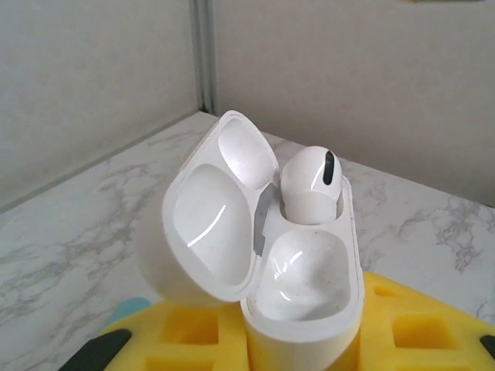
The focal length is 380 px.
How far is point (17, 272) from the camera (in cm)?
45.4
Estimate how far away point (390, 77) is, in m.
0.695
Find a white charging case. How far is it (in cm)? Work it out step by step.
Position in the image: (217, 243)
Opposite edges: (181, 166), (356, 337)
Span in pixels = sqrt((356 - 181)^2 + (337 - 166)^2) = 245 px
Physical span ≈ 4.3 cm
Distance = focal length * physical span / span in pixels = 380 * 4.3 / 245 = 6.7 cm
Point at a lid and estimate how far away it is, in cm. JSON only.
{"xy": [200, 235], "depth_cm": 6.6}
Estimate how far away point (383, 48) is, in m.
0.676
